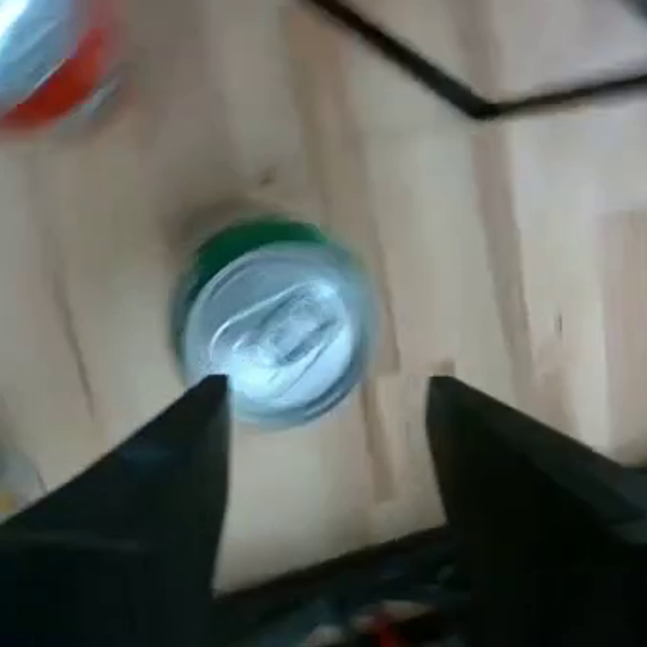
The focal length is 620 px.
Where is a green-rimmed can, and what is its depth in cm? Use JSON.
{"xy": [275, 297], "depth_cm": 17.4}
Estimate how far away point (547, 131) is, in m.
0.30
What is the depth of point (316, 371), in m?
0.18
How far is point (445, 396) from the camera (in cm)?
9.9
